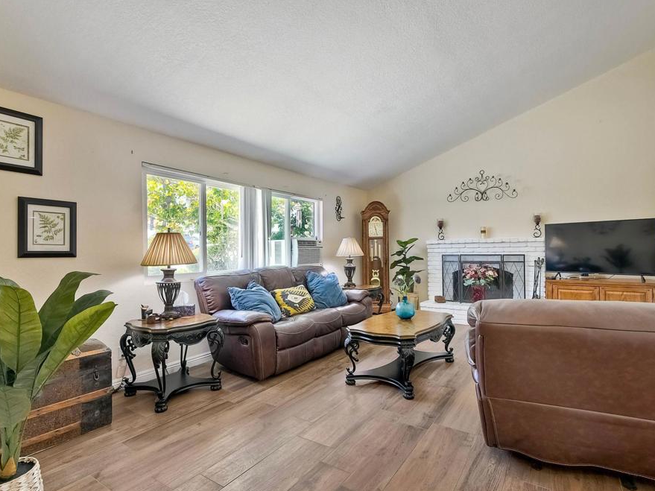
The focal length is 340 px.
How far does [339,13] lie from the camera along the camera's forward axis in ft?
8.27

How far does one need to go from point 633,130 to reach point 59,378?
6.61 meters

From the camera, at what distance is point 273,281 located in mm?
4026

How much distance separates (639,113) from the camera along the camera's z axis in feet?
14.8

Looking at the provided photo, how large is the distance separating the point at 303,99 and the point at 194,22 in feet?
4.31

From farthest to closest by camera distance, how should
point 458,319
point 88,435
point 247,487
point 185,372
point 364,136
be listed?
1. point 458,319
2. point 364,136
3. point 185,372
4. point 88,435
5. point 247,487

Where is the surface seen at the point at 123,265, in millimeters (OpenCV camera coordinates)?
(-1763, 175, 2954)

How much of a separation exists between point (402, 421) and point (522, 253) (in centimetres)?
396

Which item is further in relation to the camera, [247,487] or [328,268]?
[328,268]

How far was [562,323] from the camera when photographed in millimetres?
1572

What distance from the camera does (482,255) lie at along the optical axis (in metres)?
5.51

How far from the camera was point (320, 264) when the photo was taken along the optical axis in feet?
17.9

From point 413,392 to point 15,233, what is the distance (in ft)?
10.3

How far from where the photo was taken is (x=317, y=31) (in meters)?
2.61

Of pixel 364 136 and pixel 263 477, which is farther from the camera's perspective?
pixel 364 136

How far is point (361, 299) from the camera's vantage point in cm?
450

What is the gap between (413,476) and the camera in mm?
1720

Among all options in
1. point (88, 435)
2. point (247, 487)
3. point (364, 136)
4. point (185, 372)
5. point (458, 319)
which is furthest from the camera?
point (458, 319)

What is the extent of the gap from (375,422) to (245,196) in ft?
9.61

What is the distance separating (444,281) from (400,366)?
10.2ft

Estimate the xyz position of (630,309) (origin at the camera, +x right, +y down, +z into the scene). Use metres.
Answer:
(1.34, 0.28, 1.52)

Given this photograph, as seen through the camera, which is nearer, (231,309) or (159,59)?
(159,59)

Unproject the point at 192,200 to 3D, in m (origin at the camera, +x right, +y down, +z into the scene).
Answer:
(-1.42, -0.47, 3.61)
